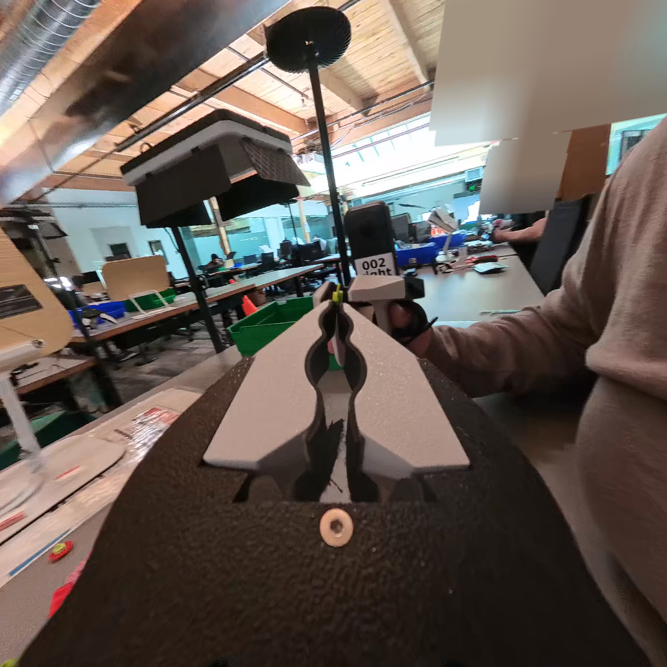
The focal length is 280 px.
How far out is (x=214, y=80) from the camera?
384.1cm

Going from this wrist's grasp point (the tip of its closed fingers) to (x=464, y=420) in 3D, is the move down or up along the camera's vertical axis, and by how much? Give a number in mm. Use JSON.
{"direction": "down", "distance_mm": 38}

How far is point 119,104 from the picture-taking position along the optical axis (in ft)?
8.467

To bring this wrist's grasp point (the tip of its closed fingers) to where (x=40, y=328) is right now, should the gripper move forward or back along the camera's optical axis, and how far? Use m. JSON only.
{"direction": "forward", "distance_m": 0.236}

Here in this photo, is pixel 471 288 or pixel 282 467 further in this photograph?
pixel 471 288

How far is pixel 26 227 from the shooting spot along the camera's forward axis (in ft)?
3.892

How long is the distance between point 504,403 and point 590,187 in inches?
56.68

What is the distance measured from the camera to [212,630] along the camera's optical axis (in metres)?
0.039

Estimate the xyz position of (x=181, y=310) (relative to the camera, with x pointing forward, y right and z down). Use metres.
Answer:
(1.764, -0.960, -0.143)

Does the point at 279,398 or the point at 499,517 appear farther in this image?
the point at 279,398

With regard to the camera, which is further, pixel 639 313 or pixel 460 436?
pixel 639 313

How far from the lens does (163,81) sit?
2.274m

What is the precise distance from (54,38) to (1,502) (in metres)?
3.133

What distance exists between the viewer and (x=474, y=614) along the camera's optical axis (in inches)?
1.59

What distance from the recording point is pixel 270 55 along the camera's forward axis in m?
1.349

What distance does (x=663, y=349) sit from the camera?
0.543 feet

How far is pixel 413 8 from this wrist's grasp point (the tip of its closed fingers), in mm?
5142

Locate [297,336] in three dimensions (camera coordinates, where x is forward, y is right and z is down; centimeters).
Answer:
(10.6, -1.4, 0.1)

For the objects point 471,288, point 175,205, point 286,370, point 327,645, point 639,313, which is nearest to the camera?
point 327,645

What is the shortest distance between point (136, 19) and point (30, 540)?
335.0cm

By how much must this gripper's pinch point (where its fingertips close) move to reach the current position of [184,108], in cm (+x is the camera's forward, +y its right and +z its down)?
(355.1, -197.5, -296.1)

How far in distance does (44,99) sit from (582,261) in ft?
14.763

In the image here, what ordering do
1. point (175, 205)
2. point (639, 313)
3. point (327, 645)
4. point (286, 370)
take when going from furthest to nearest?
point (175, 205), point (639, 313), point (286, 370), point (327, 645)

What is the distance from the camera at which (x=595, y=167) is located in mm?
1179

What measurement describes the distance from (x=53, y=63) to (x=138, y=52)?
98.7 cm

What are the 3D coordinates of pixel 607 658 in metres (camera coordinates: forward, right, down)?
(0.039, 0.038, 0.045)

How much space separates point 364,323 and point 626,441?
0.630 ft
